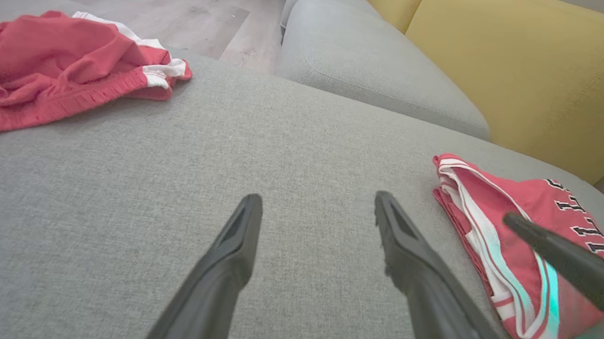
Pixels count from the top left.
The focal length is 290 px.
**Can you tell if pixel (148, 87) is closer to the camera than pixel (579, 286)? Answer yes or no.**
No

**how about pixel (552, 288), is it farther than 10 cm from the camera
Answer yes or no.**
Yes

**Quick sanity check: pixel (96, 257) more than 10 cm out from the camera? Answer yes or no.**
Yes

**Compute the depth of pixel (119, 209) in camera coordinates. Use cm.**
19.1

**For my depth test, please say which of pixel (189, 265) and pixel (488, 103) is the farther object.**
pixel (488, 103)

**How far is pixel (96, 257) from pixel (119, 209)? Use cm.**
3.5

